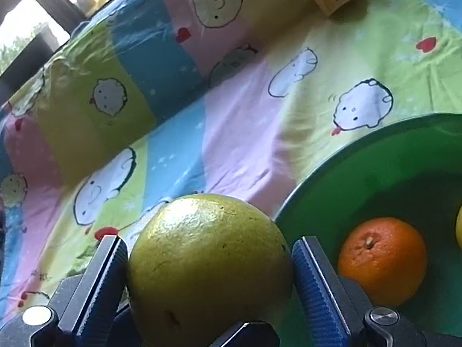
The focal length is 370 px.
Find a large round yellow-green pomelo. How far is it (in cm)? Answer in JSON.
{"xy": [211, 273], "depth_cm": 9.7}
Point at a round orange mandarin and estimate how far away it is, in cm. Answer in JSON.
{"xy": [383, 259], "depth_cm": 20.4}
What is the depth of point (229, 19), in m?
0.581
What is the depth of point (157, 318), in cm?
9.9
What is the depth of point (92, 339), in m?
0.078
